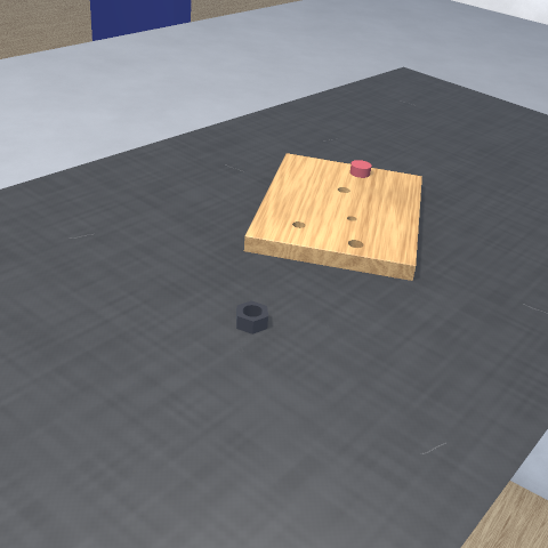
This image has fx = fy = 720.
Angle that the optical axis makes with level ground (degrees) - 33°
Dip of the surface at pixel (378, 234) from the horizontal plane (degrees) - 0°
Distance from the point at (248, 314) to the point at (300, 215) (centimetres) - 10cm
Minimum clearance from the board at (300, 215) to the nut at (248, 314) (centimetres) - 6cm
